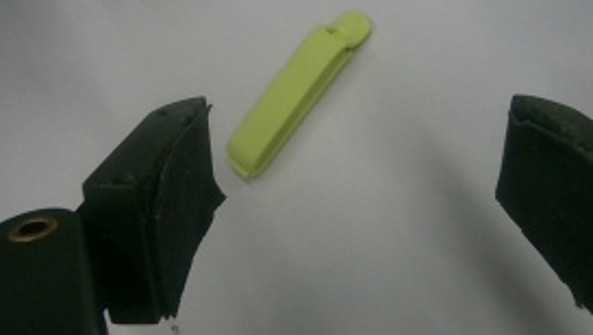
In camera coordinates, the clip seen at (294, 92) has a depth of 153 mm.
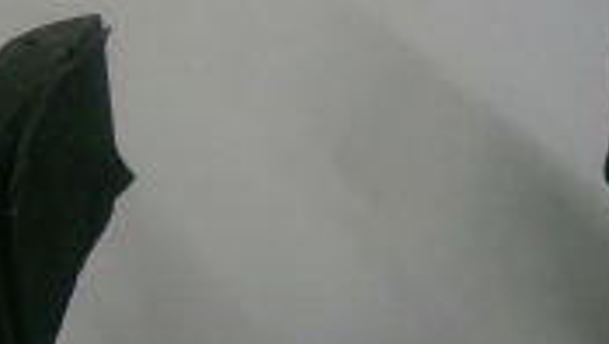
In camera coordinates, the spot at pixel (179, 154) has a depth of 159 mm.
